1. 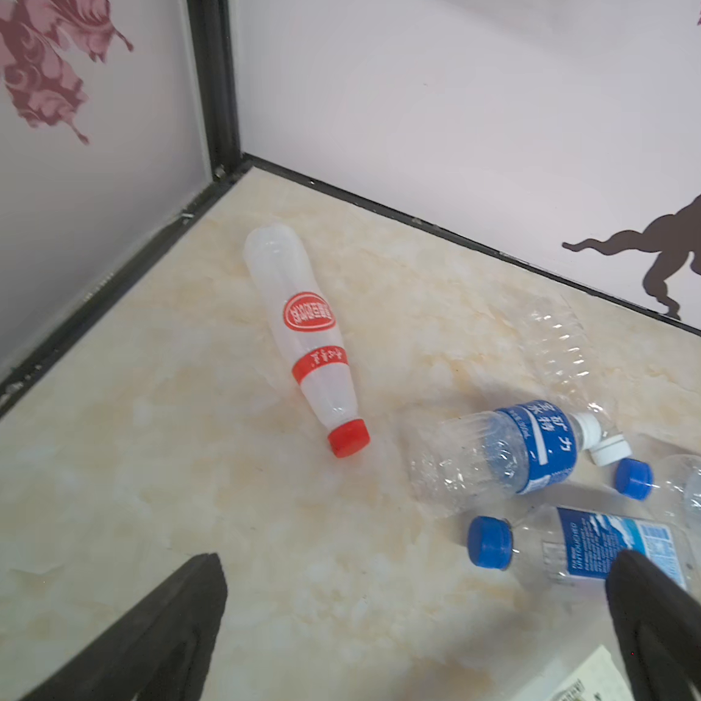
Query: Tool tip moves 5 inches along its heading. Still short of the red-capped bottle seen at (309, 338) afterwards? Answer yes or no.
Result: yes
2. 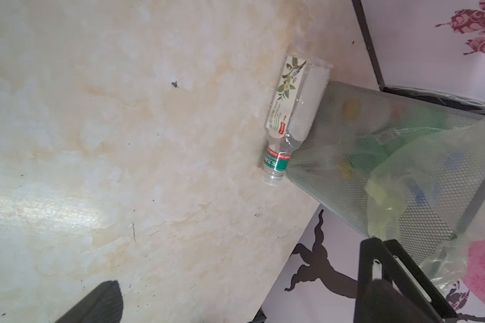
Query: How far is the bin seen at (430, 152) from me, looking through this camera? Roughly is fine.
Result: 13 inches from the camera.
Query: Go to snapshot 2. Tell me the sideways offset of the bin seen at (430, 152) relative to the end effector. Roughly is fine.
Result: Around 9 inches to the right.
